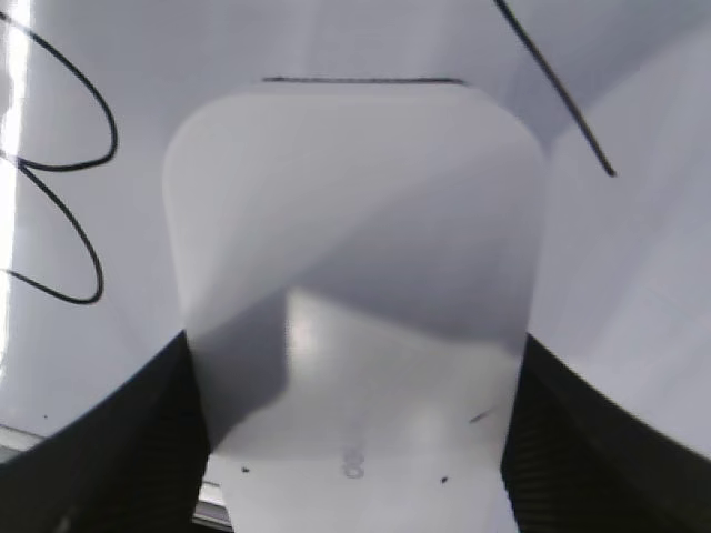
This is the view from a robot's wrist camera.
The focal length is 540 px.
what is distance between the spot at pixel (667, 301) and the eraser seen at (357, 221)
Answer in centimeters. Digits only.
15.3
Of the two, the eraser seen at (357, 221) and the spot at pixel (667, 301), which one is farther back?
spot at pixel (667, 301)
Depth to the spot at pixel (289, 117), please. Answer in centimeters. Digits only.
8.2
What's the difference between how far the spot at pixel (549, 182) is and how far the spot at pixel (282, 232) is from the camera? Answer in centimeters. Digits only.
9.0
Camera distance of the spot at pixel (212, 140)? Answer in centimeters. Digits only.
8.4
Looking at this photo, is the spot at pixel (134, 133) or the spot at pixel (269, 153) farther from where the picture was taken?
spot at pixel (134, 133)
